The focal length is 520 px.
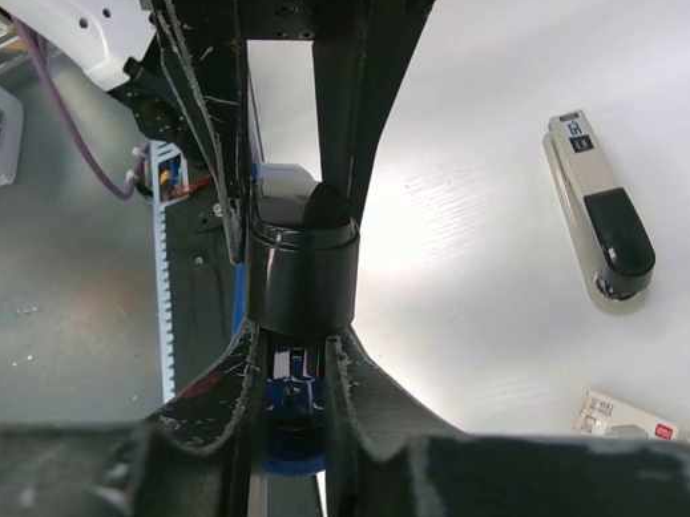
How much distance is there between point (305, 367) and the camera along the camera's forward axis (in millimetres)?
101

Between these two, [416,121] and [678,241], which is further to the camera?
[416,121]

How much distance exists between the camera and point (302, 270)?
4.65 inches

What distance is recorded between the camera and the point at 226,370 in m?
0.098

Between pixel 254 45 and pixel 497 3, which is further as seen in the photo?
pixel 254 45

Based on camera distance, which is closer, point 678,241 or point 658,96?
point 678,241

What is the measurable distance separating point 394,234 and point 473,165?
8.9 centimetres

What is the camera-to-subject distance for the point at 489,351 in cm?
39.0

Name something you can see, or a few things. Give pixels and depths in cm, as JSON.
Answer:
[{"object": "small whitish box", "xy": [617, 416], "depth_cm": 33.8}]

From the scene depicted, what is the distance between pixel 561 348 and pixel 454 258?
0.337ft

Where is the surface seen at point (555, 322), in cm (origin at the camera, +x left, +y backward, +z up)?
(-15.1, -38.3, -4.6)

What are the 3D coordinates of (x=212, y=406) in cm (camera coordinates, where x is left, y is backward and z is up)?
(2.1, -8.1, -2.3)

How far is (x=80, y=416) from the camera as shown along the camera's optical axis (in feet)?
1.556

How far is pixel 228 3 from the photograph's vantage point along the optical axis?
0.115 meters

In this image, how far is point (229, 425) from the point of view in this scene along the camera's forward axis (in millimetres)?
72

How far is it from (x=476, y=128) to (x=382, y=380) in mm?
398

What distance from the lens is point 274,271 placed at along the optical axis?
11.9 centimetres

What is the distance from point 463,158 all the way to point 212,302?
256 mm
